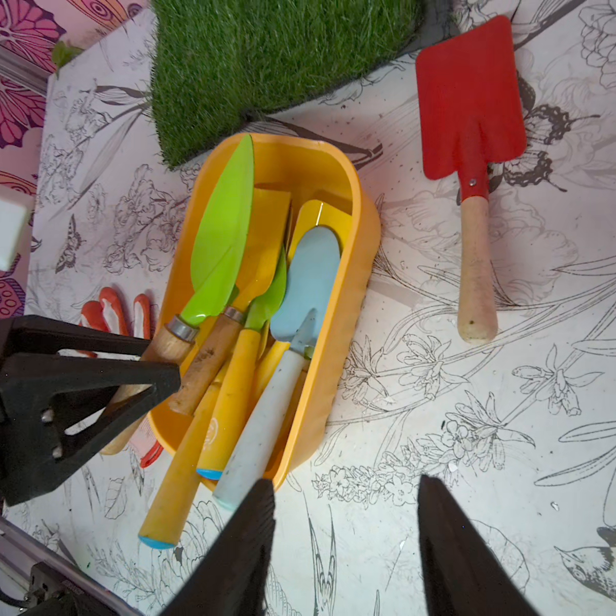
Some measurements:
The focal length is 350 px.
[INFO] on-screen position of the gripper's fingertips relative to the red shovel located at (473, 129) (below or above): below
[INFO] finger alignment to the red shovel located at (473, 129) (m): 0.085 to the right / 0.080 up
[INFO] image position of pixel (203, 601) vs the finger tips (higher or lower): lower
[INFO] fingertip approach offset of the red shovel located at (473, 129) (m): 0.201
